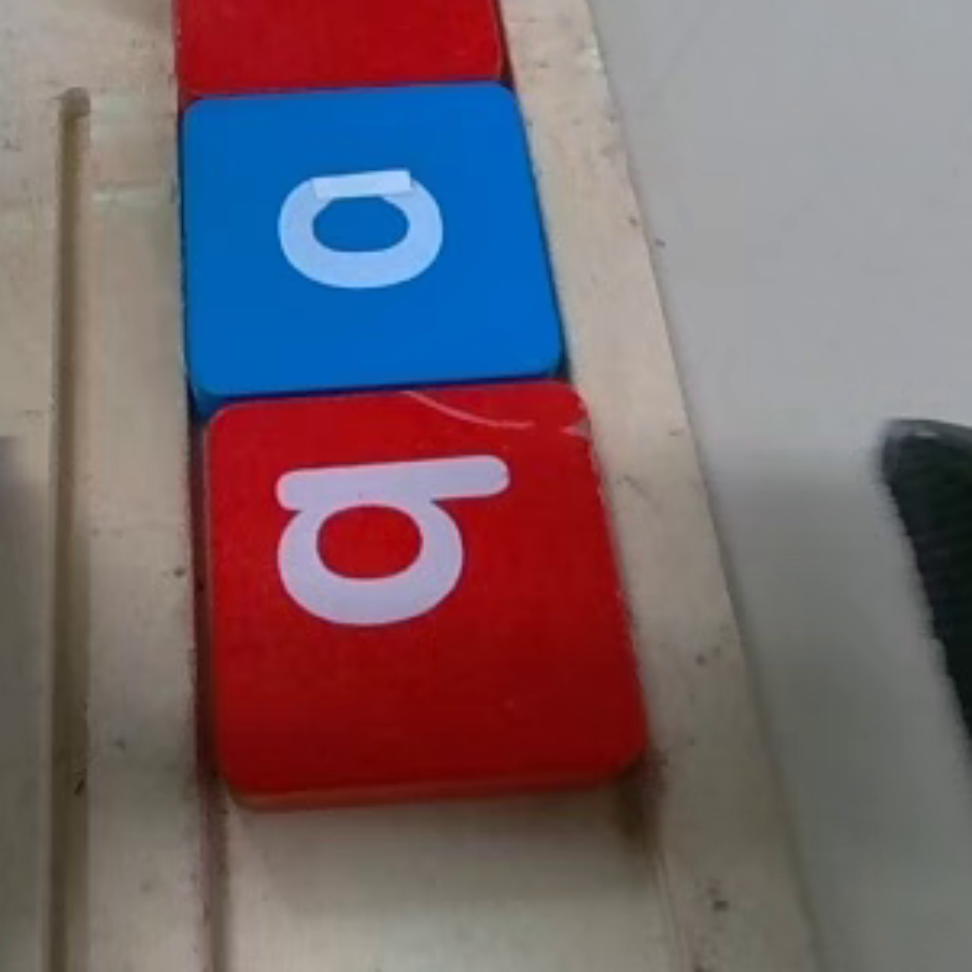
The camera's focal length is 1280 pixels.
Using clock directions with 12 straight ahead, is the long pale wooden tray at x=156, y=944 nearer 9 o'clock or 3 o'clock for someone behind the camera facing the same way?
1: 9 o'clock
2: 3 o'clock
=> 1
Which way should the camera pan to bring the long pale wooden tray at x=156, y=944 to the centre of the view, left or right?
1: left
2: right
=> 1
